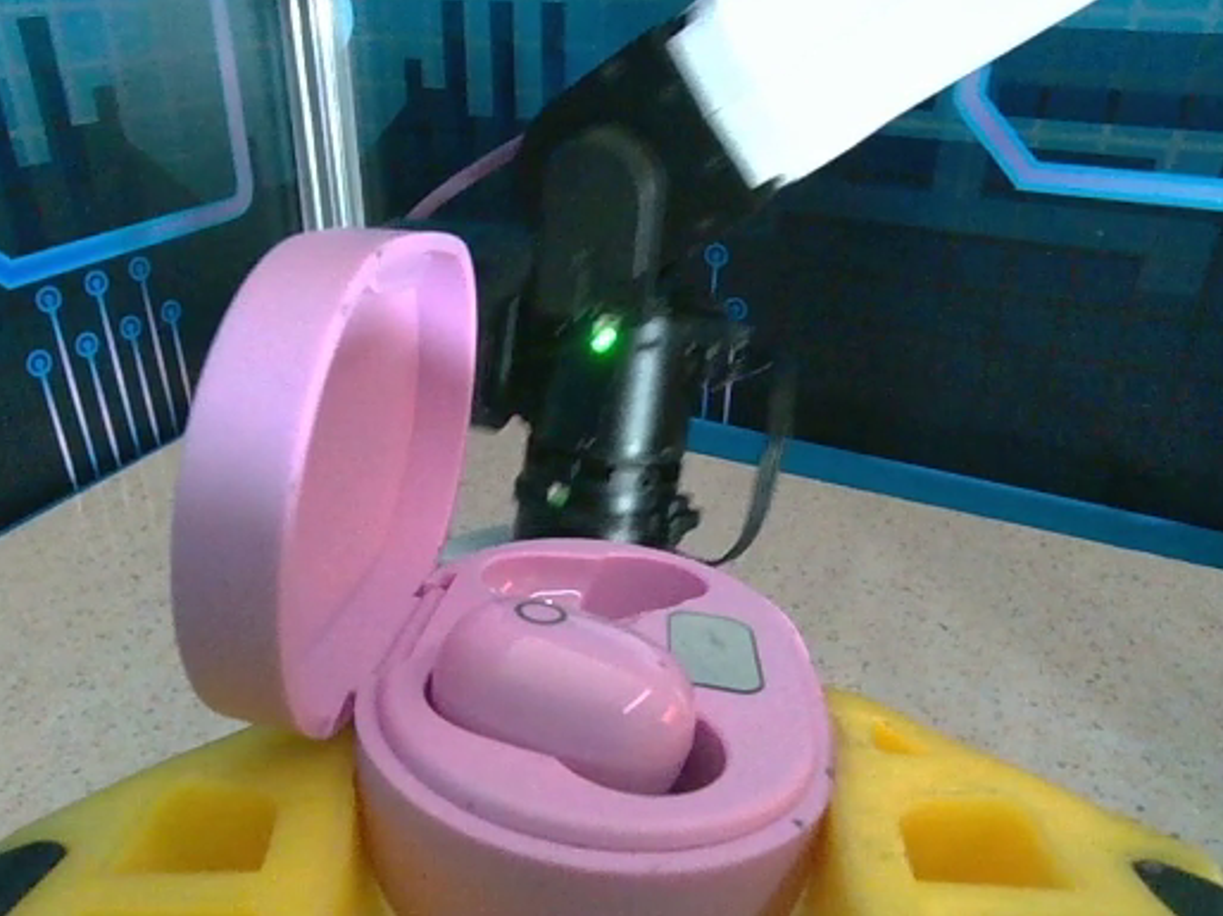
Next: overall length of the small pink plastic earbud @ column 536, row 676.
0.020 m

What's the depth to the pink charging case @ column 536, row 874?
0.059 m

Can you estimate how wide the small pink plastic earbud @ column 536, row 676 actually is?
0.011 m

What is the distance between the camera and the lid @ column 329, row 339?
0.059 m

